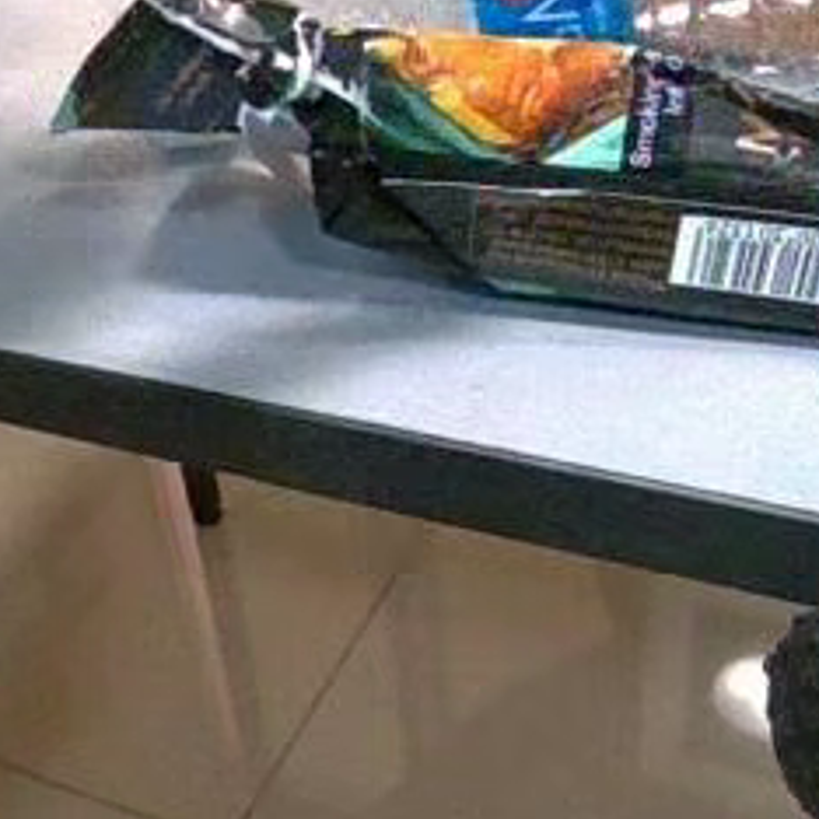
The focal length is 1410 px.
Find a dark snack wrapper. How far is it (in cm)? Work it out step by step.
Position in the image: (579, 169)
Opposite edges: (481, 282), (518, 40)
Apparent span = √((518 - 481)² + (282 - 40)²) = 245 px
Real span ≈ 3.4 cm
Distance = focal length × real span / apparent span = 1410 × 3.4 / 245 = 19.6 cm
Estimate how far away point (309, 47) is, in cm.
20.0
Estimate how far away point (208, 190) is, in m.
0.264
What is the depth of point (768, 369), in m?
0.198
